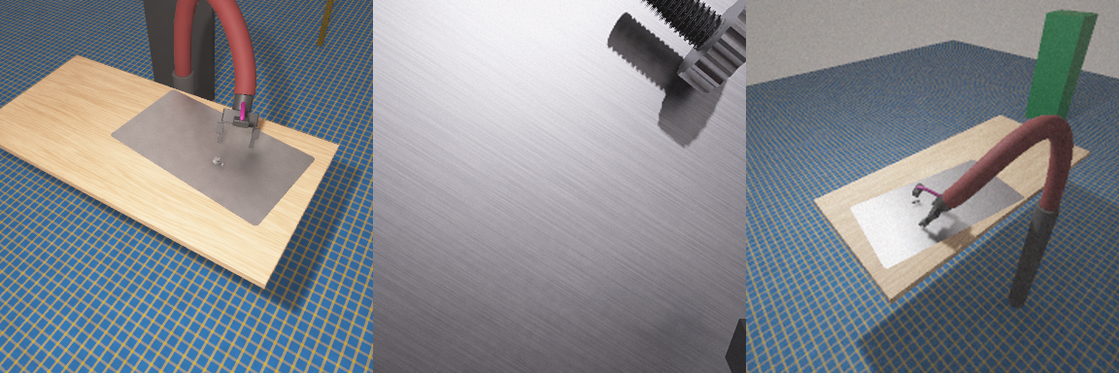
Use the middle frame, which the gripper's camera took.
Seen from the camera, the point at (481, 162) lies at a depth of 12 centimeters.
The estimated depth of the bolt near (715, 37) from the camera is 12 centimeters.
In the real scene, the point at (635, 264) and the point at (498, 110) are separated by 5 centimeters, point to point.
